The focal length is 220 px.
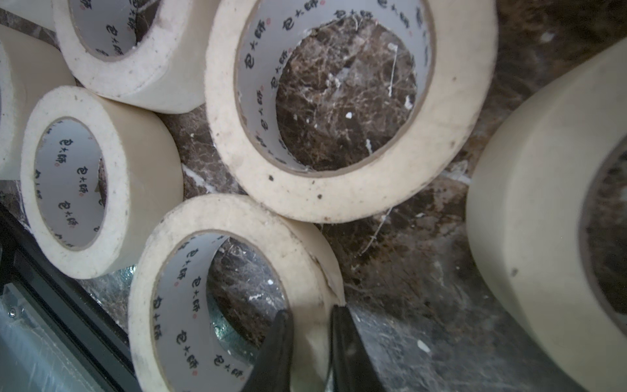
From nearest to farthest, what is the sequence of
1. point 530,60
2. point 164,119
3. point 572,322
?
point 572,322 → point 530,60 → point 164,119

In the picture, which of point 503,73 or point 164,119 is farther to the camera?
point 164,119

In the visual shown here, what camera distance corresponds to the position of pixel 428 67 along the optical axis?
7.6 centimetres

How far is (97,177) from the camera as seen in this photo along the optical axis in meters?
0.19

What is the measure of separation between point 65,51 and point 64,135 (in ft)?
0.18

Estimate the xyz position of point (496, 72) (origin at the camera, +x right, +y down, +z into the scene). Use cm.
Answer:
(8.1, -5.0, 9.7)

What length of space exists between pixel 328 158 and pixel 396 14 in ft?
0.22

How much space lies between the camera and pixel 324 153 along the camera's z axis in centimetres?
12.4

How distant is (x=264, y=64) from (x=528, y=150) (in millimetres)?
113

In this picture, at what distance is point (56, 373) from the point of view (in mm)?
217

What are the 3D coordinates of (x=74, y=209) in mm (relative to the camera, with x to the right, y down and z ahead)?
(-189, 12, 174)

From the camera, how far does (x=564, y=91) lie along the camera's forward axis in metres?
0.07

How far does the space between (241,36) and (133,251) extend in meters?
0.14

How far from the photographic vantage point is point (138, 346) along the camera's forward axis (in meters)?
0.11

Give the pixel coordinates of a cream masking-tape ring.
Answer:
[230,214]

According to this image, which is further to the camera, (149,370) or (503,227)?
(149,370)

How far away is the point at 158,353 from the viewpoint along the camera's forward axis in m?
0.11

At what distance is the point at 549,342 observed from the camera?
68 mm
